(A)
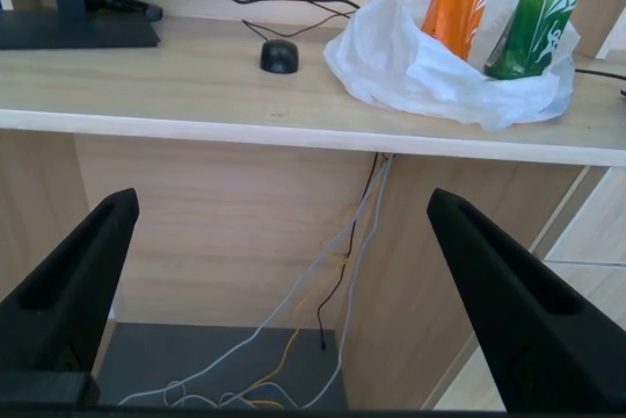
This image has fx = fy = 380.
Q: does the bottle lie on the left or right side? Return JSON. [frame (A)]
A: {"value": "right"}
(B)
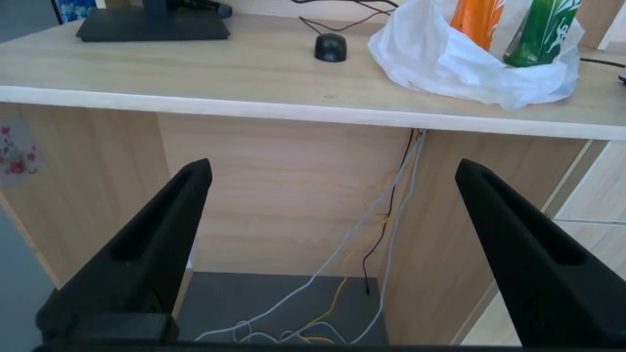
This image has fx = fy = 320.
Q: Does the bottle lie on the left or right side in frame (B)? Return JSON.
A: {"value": "right"}
